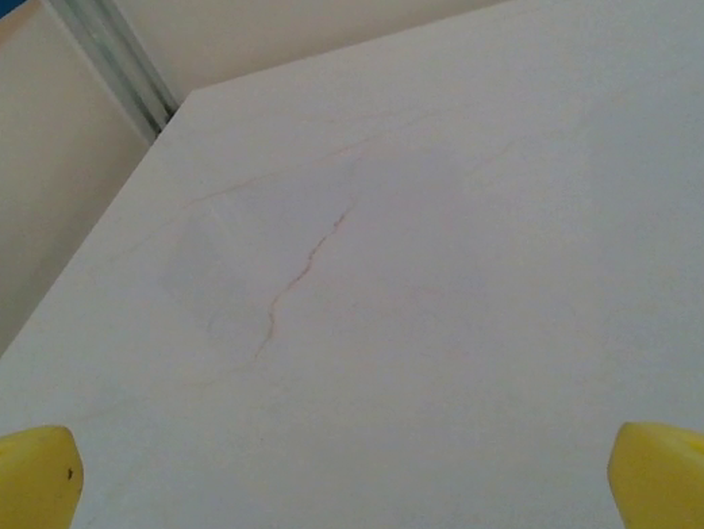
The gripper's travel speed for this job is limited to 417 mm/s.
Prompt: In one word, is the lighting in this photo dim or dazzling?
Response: Dim

Prompt: How far is the point at (100, 199) from me, looking through this camera, in mm? Digits only.
Response: 467

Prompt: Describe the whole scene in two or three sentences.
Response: A pale, whitish surface with thin reddish-brown veins, like marble, fills most of the view. Beyond its edges are plain beige areas, with a grey metallic strip near the top left. Two yellow gripper fingertips show at the bottom left and bottom right corners.

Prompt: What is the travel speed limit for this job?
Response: 417 mm/s

Prompt: What's the range from the camera to the point at pixel (23, 227), in mm? Digits only.
Response: 393

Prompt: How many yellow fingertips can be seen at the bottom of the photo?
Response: Two fingertips

